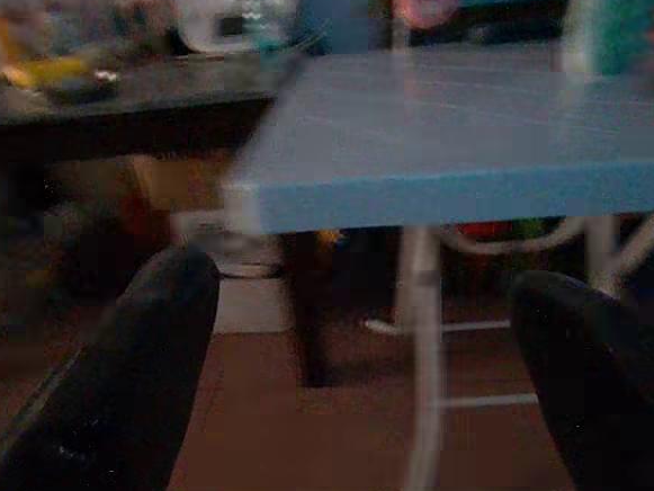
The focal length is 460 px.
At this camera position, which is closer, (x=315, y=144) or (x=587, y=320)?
(x=587, y=320)

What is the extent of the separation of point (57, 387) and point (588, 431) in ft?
0.259

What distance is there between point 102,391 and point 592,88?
60.1 cm

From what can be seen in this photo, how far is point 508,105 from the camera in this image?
497 mm

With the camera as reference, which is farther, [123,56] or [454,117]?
[123,56]

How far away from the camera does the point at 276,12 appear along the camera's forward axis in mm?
1032

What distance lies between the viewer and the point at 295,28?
108.0cm

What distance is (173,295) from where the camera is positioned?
79 millimetres

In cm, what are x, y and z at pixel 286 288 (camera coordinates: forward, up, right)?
(95.2, -8.9, -8.3)

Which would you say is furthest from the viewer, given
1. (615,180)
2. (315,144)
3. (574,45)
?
(574,45)

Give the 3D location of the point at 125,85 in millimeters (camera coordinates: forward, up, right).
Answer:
(901, 311, -390)

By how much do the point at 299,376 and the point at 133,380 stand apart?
107.3cm

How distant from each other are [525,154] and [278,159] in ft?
0.664

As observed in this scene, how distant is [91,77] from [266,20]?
38.4 centimetres

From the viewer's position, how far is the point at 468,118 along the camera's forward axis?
0.463 meters

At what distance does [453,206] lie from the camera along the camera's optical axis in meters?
0.341

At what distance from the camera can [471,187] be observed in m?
0.335

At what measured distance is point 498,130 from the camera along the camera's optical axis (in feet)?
1.392

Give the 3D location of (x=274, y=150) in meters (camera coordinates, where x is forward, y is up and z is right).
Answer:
(0.429, 0.088, -0.049)

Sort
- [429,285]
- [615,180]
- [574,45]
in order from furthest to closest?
[429,285]
[574,45]
[615,180]

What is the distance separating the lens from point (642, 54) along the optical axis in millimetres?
518

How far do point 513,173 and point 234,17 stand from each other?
3.078ft

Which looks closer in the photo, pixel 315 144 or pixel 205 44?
pixel 315 144
